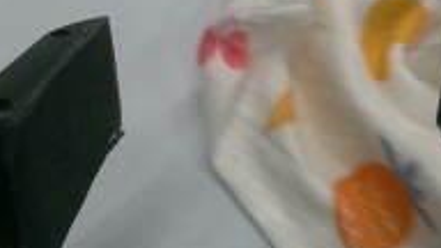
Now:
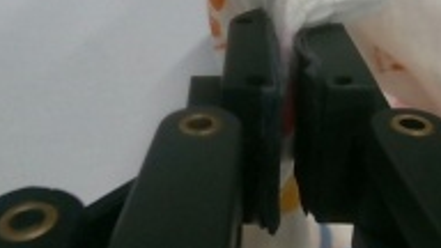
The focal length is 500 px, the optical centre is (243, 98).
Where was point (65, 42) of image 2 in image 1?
out of view
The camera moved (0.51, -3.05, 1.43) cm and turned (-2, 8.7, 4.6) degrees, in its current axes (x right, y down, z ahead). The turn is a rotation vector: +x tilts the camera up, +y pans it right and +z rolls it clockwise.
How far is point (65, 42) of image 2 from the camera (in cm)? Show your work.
In image 1: out of view, so can't triangulate
Depth by eye ~ 16.1 cm
